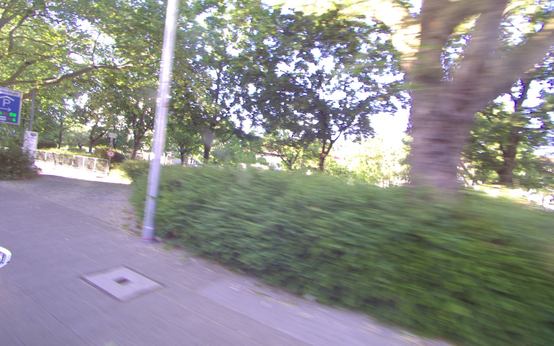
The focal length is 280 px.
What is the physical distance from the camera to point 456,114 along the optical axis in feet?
10.6

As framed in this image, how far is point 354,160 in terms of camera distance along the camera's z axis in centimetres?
4915

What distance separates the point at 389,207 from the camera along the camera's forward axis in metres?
3.27

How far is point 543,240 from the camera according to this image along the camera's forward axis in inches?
109

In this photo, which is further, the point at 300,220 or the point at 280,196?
the point at 280,196

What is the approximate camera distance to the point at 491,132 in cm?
1181

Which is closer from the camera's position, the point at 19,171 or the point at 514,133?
the point at 19,171

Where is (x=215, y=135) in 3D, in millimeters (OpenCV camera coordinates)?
(-5146, -3546, 23162)

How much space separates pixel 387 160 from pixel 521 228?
66.9 metres

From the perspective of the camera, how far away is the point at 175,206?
5005 millimetres

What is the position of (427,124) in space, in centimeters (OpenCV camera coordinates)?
(185, -67, 353)

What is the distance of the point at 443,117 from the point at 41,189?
1204cm

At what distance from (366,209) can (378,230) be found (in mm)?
288

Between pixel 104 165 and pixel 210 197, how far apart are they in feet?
58.5

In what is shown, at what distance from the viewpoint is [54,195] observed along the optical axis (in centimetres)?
900

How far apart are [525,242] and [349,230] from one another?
1.62 metres

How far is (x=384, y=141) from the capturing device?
239 ft

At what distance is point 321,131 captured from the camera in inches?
577

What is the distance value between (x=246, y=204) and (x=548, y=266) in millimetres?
3243

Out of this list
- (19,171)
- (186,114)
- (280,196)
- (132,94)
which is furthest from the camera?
(132,94)

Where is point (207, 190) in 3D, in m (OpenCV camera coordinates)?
(-1.24, 0.16, 5.01)

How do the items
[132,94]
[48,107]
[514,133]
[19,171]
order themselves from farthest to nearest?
[48,107] > [132,94] > [514,133] > [19,171]
